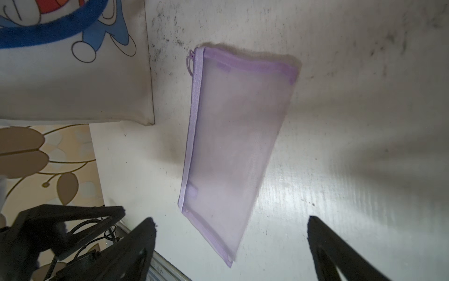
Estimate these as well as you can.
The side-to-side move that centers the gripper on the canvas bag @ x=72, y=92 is 21cm to the left.
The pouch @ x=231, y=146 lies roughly 9cm from the fingertips.
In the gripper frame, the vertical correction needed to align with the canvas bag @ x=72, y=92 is 4cm up.
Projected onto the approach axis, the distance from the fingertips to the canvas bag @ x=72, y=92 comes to 15cm.
